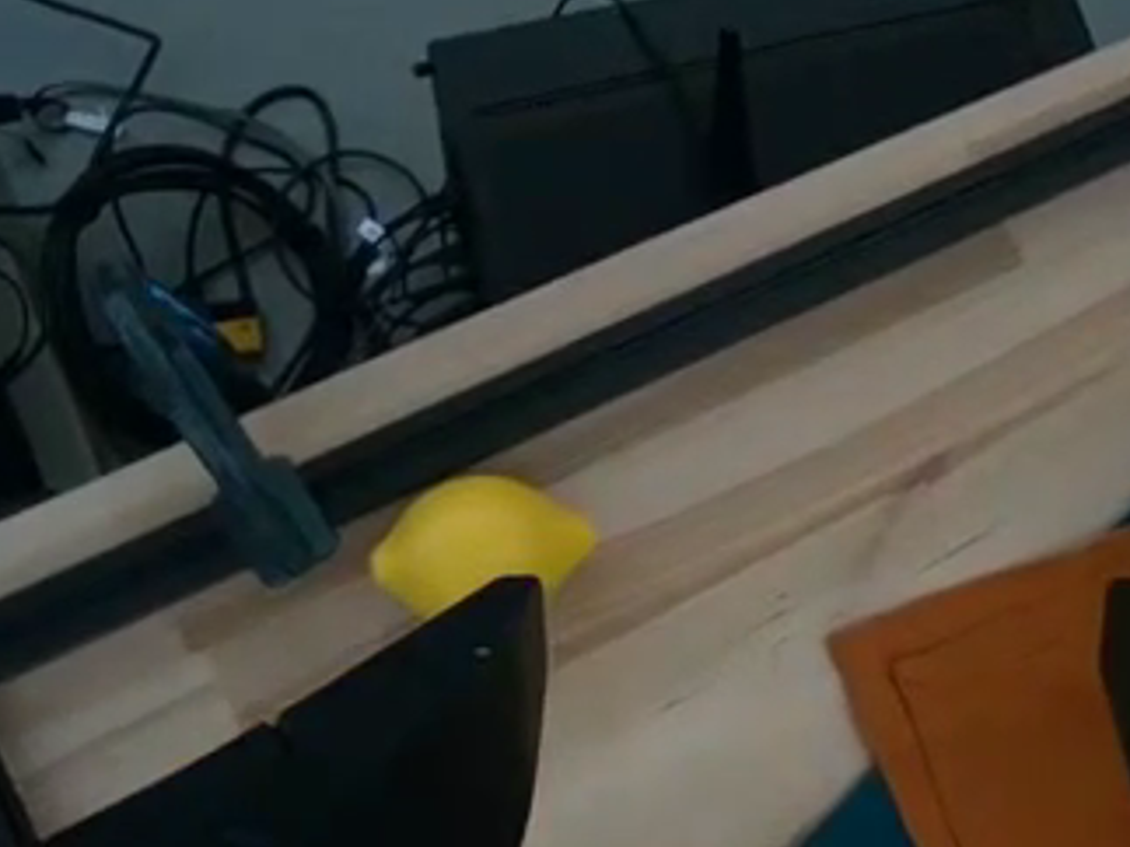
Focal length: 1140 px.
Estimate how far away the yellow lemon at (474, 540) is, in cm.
31.5
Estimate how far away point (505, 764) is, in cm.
9.2
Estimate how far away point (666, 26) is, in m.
0.753
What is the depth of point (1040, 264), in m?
0.394
